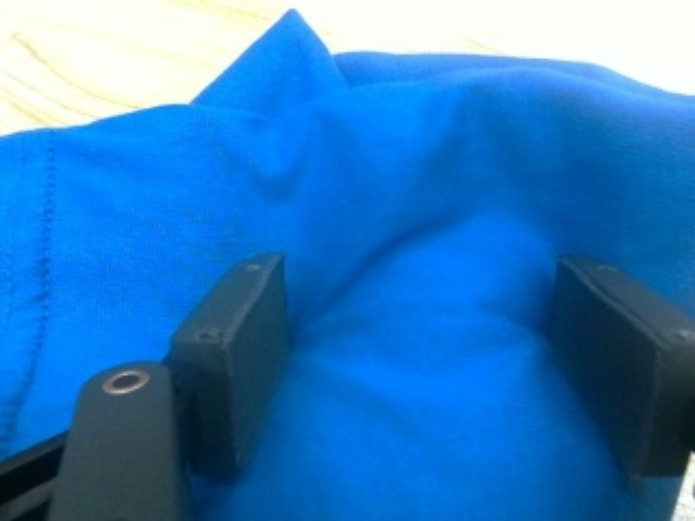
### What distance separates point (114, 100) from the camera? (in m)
0.160 m

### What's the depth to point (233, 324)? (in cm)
7.0 cm

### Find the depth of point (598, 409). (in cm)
7.5 cm

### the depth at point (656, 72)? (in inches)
6.0 in

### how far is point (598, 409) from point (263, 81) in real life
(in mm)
93 mm

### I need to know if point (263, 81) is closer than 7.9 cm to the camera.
No

